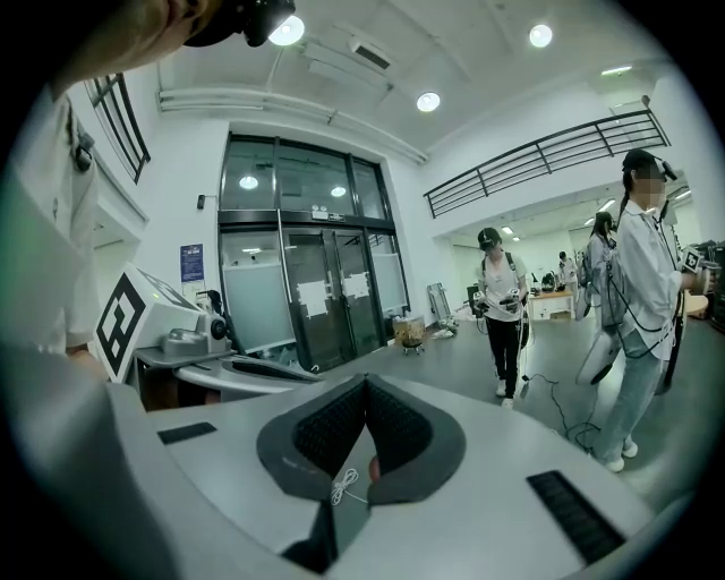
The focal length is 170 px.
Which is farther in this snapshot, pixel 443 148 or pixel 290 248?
pixel 443 148

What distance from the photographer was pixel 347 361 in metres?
3.146

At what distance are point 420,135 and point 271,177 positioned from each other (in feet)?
13.953

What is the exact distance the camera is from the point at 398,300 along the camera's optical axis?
4.093 m

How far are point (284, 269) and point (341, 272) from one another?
1064 mm

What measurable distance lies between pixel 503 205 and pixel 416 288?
2908 millimetres

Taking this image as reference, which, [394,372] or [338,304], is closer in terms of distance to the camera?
[394,372]

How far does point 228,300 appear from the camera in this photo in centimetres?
218.4

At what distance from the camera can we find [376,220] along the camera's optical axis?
3.765 meters

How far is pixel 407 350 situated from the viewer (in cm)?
302.7

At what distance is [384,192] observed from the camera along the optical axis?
13.668 feet

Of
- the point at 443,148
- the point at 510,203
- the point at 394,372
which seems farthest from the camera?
the point at 443,148

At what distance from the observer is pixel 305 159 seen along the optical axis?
311.2cm

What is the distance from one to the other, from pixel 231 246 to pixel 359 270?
93.43 inches

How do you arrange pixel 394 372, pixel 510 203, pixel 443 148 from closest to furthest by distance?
pixel 394 372 → pixel 510 203 → pixel 443 148

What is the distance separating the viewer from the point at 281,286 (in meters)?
2.669

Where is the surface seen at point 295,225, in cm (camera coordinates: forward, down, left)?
(279.5, -113.1, 122.1)

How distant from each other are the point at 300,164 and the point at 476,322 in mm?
5588

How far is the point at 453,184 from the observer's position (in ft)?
13.036

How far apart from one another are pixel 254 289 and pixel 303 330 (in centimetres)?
102.9

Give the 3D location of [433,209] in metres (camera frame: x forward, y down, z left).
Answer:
(4.562, -2.386, -2.021)

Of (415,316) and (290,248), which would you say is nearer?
(290,248)

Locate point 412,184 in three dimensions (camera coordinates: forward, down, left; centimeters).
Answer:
(442.7, -309.0, -141.0)
